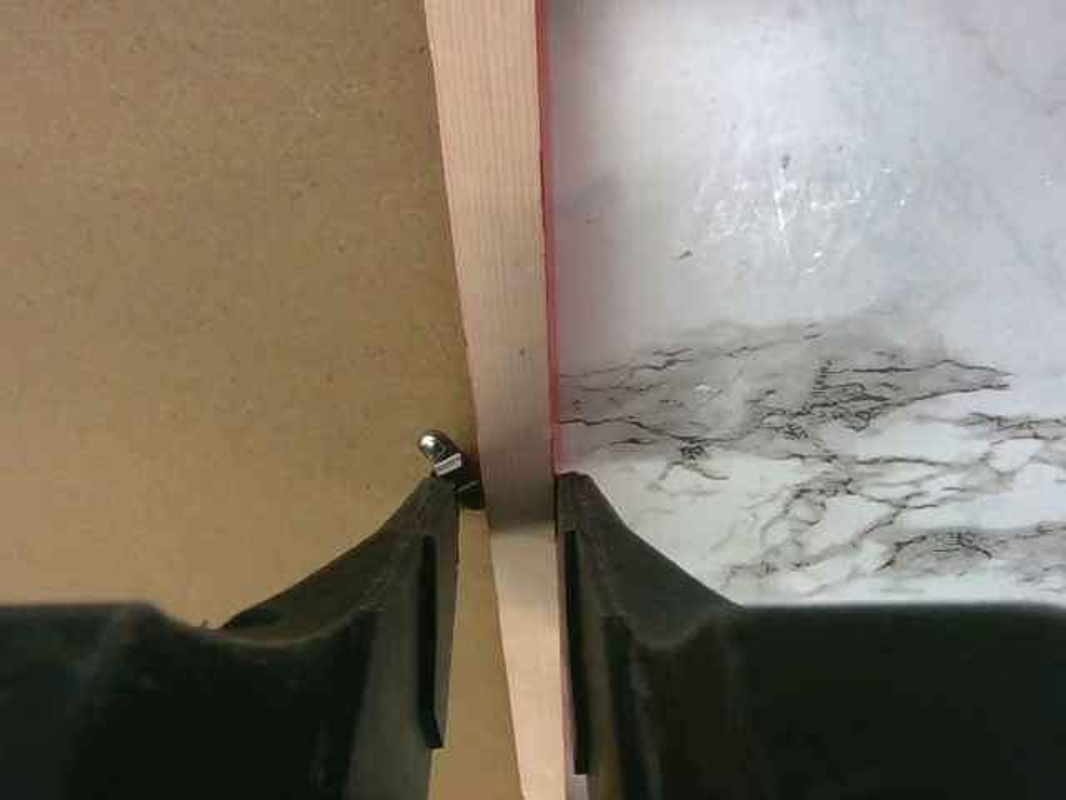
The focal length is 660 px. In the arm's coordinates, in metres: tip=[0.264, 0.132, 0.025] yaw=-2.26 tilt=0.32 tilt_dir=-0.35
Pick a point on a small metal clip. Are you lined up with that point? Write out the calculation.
Small metal clip: pixel (438, 449)
Going straight down, the gripper lands at: (510, 490)
Gap right in the image ~ -0.019 m
Gap up in the image ~ 0.004 m
Image right, in the arm's axes = (cos(yaw), sin(yaw)) = (cos(-2.26), sin(-2.26)) = (-0.636, -0.772)
Image up, in the arm's axes = (-sin(yaw), cos(yaw)) = (0.772, -0.636)
Move = gap right * image right + gap up * image up = -0.019 * (-0.636, -0.772) + 0.004 * (0.772, -0.636) = (0.015, 0.012) m
New position = tip + move = (0.264, 0.132) + (0.015, 0.012) = (0.279, 0.144) m
Distance to move = sqrt(0.015**2 + 0.012**2) = 0.019 m
Lined up (within 0.02 m)? 0.019 < 0.02, so yes
